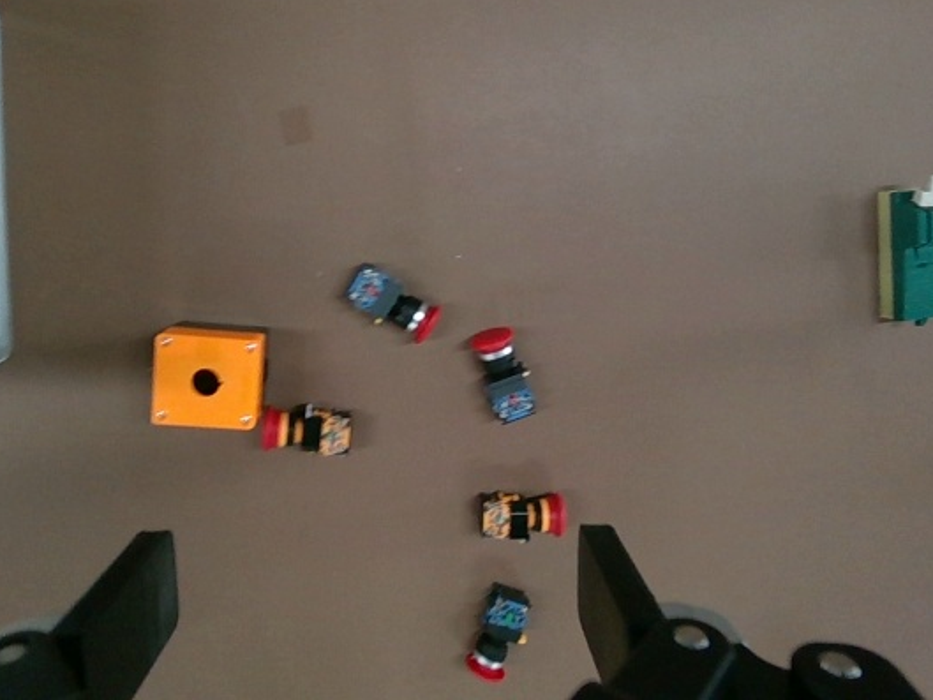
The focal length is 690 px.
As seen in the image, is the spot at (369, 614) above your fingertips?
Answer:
no
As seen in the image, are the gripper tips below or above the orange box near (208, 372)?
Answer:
below
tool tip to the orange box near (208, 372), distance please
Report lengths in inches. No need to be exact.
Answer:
16 inches
